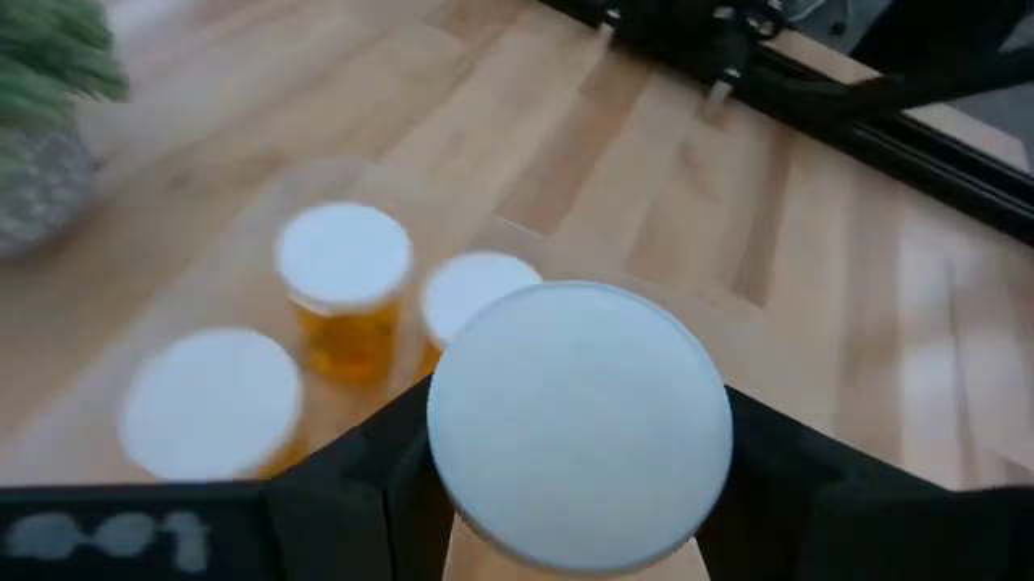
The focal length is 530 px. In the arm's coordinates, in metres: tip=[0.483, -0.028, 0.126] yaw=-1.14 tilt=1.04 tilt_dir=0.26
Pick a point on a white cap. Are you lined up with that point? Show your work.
White cap: pixel (579, 417)
Where the gripper would land if lowered straight down: (569, 387)
Error right in the image: about -0.008 m
Error up in the image: about -0.018 m
Image right, in the arm's axes = (cos(yaw), sin(yaw)) = (cos(-1.14), sin(-1.14)) = (0.418, -0.909)
Image up, in the arm's axes = (-sin(yaw), cos(yaw)) = (0.909, 0.418)
Move = error right * image right + error up * image up = -0.008 * (0.418, -0.909) + (-0.018) * (0.909, 0.418) = (-0.020, 0.000) m
Target = tip + move = (0.483, -0.028) + (-0.020, 0.000) = (0.463, -0.028) m
Length of the move = sqrt((-0.020)^2 + 0.000^2) = 0.02000 m
Lined up (within 0.02 m)? 0.02000 >= 0.02, so no
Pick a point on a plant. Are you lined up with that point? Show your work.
Plant: pixel (58, 65)
Where the gripper would land if lowered straight down: (569, 387)
Error right in the image: about -0.165 m
Error up in the image: about 0.120 m
Image right, in the arm's axes = (cos(yaw), sin(yaw)) = (cos(-1.14), sin(-1.14)) = (0.418, -0.909)
Image up, in the arm's axes = (-sin(yaw), cos(yaw)) = (0.909, 0.418)
Move = error right * image right + error up * image up = -0.165 * (0.418, -0.909) + 0.120 * (0.909, 0.418) = (0.040, 0.200) m
Target = tip + move = (0.483, -0.028) + (0.040, 0.200) = (0.523, 0.172) m
Length of the move = sqrt(0.040^2 + 0.200^2) = 0.204 m
Lined up (within 0.02 m)? 0.204 >= 0.02, so no
